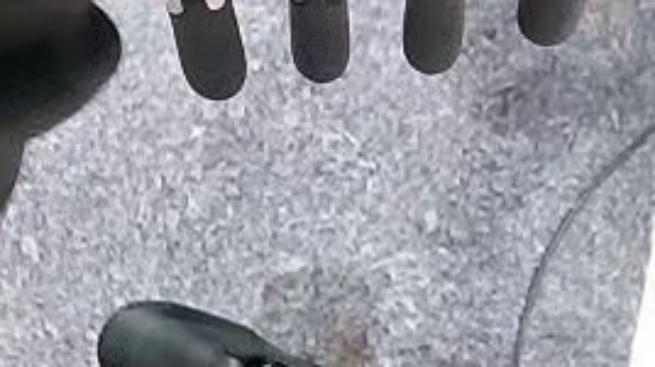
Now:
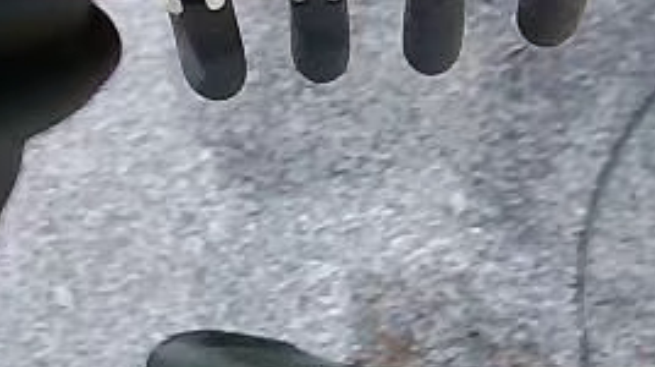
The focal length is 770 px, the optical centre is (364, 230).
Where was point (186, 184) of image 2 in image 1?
[173, 158]
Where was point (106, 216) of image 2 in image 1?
[86, 175]
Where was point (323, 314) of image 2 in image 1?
[285, 306]
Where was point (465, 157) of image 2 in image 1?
[444, 179]
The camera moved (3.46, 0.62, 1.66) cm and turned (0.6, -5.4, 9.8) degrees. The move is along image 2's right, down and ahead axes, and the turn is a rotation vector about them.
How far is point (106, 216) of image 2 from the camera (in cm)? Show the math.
Same point in image 1: (86, 175)
Lens distortion: small
Without the rotation = (86, 175) rotated by (-0.6, 5.4, -9.8) degrees = (161, 225)
Parallax in x = 161 - 106 = 55 px
Pixels from centre = 161 - 364 = -203 px
Depth = (focal length * move right - pixels from centre * move ahead) / parallax = (770 * 3.46 - (-203) * 1.66) / 55 = (2664.2 - (-336.98)) / 55 = 3001.18 / 55 = 54.6 cm
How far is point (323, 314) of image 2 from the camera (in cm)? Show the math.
Same point in image 1: (285, 306)
Lens distortion: small
Without the rotation = (285, 306) rotated by (-0.6, 5.4, -9.8) degrees = (372, 320)
Parallax in x = 372 - 323 = 49 px
Pixels from centre = 372 - 364 = 8 px
Depth = (focal length * move right - pixels from centre * move ahead) / parallax = (770 * 3.46 - 8 * 1.66) / 49 = (2664.2 - 13.28) / 49 = 2650.92 / 49 = 54.1 cm
